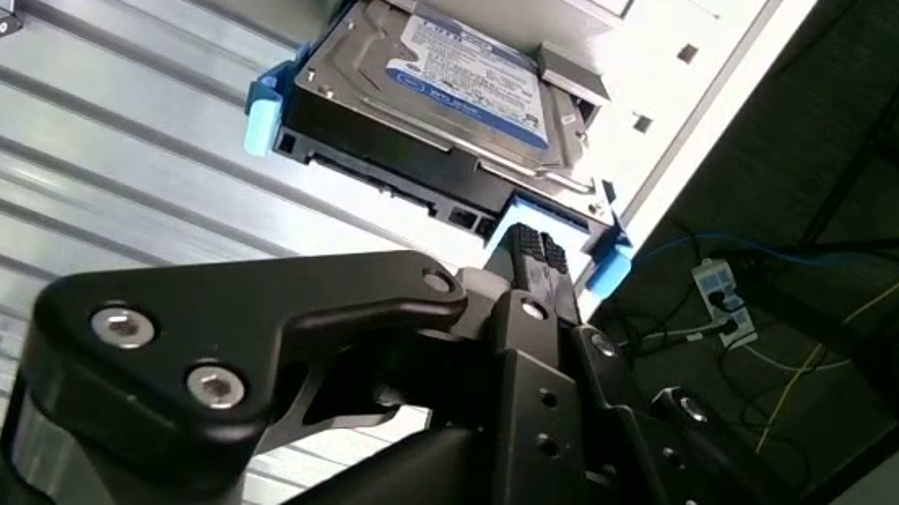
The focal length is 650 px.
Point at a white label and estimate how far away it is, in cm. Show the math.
Location: (464, 70)
Edges: (402, 39), (542, 109)
Size in pixels = √((542 − 402)² + (109 − 39)²) = 157 px
True size ≈ 5.8 cm
Distance from the camera = focal length × true size ÷ size in pixels = 650 × 5.8 ÷ 157 = 24.0 cm
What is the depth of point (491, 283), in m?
0.14
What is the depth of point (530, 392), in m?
0.09
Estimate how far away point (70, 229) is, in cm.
37.1
